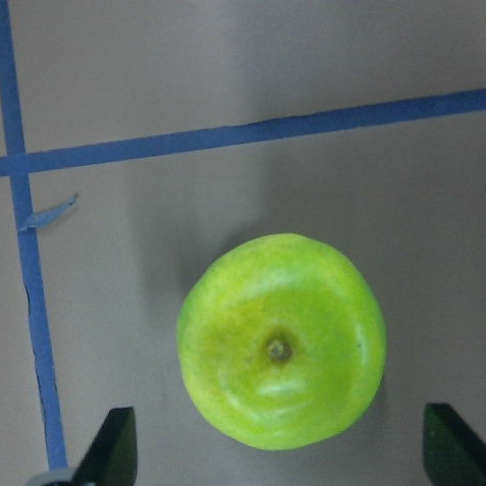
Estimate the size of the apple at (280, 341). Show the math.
Actual size ≈ 7.9 cm
Endpoints: (247, 241), (314, 442)
Apparent size = sqrt((314 - 247)^2 + (442 - 241)^2) = 212 px
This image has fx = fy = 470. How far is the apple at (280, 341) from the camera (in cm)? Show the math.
Depth = focal length * actual size / apparent size = 470 * 7.9 / 212 = 17.5 cm
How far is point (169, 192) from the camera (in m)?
0.228
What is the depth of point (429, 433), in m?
0.141
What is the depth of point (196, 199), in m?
0.227
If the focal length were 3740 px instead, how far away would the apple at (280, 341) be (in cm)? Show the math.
Depth = focal length * actual size / apparent size = 3740 * 7.9 / 212 = 139.4 cm
